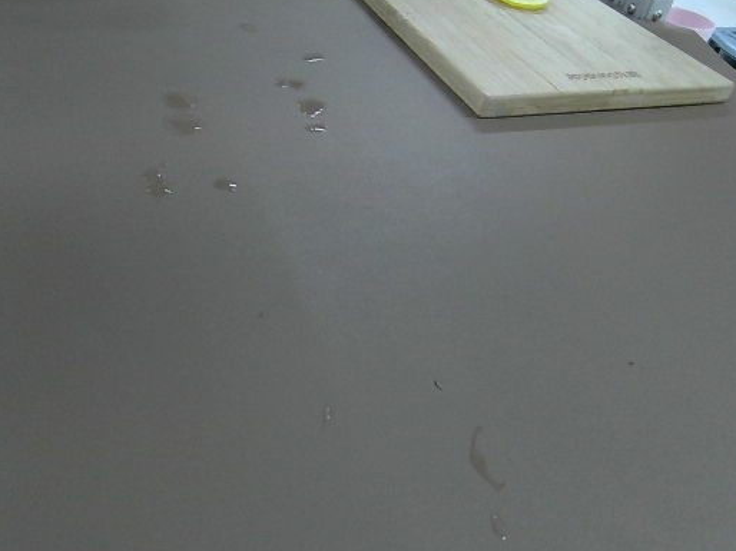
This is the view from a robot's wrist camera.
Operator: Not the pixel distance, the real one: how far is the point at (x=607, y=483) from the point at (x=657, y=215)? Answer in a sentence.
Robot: The point at (x=607, y=483) and the point at (x=657, y=215) sit about 211 mm from each other.
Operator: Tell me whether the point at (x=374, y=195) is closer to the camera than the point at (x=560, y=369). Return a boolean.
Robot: false
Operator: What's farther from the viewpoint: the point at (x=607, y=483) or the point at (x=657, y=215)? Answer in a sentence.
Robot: When the point at (x=607, y=483) and the point at (x=657, y=215) are compared by camera distance, the farther is the point at (x=657, y=215).
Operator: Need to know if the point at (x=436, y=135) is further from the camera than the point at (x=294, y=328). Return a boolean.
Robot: true
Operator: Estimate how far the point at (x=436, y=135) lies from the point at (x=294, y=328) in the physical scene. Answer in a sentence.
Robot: The point at (x=436, y=135) lies at a distance from the point at (x=294, y=328) of about 209 mm.
